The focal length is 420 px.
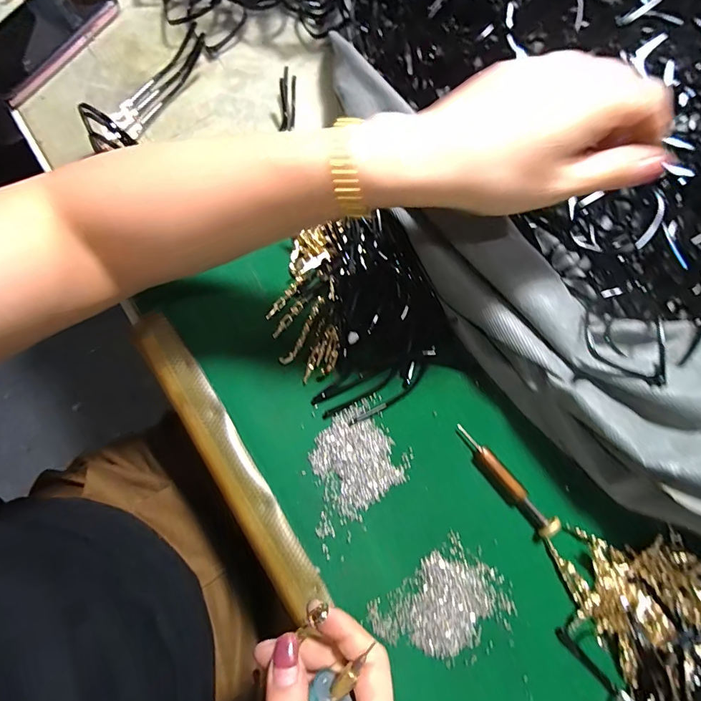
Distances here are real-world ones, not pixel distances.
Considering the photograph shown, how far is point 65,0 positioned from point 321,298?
60.5 cm

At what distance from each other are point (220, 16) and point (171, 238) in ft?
1.11

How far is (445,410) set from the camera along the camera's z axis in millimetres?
332

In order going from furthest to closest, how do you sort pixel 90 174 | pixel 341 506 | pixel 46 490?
pixel 46 490
pixel 341 506
pixel 90 174

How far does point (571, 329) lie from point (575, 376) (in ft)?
0.11

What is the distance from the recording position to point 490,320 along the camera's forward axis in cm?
29.9

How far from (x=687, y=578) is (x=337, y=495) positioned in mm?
249

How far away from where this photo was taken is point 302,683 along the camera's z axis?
0.21 metres

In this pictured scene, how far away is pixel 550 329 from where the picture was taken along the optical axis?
28.4 cm

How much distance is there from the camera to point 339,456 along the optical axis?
1.054 ft

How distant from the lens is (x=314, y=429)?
33.0 centimetres

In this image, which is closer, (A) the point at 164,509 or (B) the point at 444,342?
(B) the point at 444,342

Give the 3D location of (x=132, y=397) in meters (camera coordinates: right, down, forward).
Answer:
(-0.641, 0.141, 1.225)

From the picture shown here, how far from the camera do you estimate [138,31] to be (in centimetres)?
44.2

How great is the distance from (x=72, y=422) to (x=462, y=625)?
124.4 cm

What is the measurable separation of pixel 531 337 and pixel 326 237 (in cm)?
18.1

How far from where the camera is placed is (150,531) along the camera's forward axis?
400 millimetres

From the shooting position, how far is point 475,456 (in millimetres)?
321

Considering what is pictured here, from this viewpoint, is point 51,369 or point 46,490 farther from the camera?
point 51,369

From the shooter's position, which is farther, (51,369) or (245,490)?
(51,369)

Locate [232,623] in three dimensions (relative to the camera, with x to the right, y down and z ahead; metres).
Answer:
(-0.114, 0.262, 0.396)

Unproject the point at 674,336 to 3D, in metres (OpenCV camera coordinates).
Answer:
(0.234, -0.009, 0.305)

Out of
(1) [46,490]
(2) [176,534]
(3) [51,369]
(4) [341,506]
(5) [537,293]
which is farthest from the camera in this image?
(3) [51,369]
